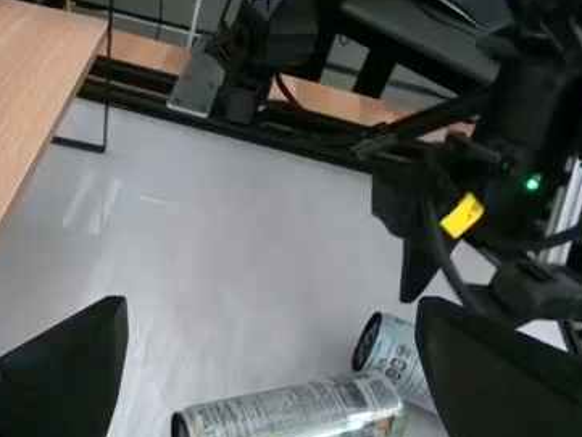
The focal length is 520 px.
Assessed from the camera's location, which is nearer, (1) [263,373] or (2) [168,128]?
(1) [263,373]

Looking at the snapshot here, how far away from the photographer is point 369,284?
0.52 metres

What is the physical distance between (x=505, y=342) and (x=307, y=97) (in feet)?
2.09

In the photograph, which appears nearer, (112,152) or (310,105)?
(112,152)

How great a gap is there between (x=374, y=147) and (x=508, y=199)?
287 millimetres

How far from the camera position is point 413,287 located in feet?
1.26

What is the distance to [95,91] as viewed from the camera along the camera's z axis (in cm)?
58.7

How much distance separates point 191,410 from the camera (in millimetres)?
317

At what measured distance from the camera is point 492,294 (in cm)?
32.1

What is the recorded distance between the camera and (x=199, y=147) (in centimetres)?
58.5

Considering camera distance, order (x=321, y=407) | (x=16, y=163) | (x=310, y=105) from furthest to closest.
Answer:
1. (x=310, y=105)
2. (x=321, y=407)
3. (x=16, y=163)

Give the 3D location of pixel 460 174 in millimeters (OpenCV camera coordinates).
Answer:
(105, -27, 344)

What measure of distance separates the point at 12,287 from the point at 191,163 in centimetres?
23.3

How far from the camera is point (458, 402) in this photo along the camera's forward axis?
0.09m

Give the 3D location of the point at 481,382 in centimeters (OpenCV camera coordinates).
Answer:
(3.0, 2.6, 8.7)

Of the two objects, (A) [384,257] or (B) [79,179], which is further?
(A) [384,257]

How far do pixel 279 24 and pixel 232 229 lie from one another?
20.5 centimetres

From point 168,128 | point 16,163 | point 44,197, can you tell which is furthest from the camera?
point 168,128

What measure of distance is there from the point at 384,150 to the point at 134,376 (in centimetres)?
40.3

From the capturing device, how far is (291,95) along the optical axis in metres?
0.67

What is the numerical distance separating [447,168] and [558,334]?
0.968ft

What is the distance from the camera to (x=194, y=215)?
511mm

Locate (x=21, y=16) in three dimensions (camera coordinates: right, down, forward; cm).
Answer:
(-21.8, -16.4, 39.8)
